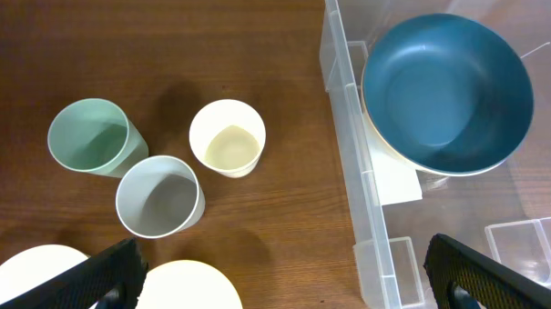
> My fingers vs the pale green cup at pixel (98, 146): how far apart, left to right?
(A) 228 millimeters to the left
(B) 228 millimeters to the right
A
> Compare the small cream round cup at pixel (158, 195) and the container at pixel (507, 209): which is nearer the fingertips?
(A) the small cream round cup
(B) the container
A
> how far do the fingers have to go forward to get to the pale green cup at pixel (98, 146)
(A) 460 millimeters
(B) 245 millimeters
B
